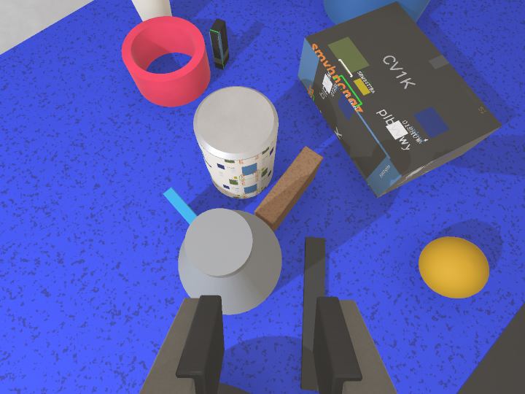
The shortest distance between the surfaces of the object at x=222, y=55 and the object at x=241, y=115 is 4.4in.
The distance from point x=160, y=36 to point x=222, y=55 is 3.2in.
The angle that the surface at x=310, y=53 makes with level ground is 90°.
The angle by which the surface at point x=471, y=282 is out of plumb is 55°.
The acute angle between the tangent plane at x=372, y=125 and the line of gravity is 89°.
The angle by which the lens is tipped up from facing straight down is 19°.
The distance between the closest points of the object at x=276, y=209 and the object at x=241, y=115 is 0.6in.
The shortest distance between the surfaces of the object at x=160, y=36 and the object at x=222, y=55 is 0.3in.
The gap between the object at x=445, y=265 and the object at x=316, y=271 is 3.7in.
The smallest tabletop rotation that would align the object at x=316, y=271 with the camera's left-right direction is 86°.
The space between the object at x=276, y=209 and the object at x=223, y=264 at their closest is 0.8in.
